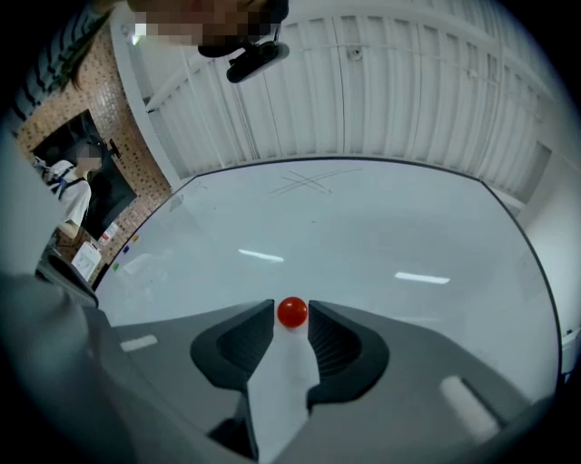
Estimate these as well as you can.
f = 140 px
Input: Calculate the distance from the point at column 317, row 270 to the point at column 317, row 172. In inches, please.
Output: ~10.2 in
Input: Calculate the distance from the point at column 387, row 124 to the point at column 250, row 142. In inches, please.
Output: ~62.0 in
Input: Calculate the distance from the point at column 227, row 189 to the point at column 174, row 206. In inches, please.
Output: ~9.0 in
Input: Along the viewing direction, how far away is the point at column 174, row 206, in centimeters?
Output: Close to 38.8 cm.
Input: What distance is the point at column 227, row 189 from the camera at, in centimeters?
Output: About 35.9 cm.
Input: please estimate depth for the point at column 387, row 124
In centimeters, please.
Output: Maybe 101.0 cm.
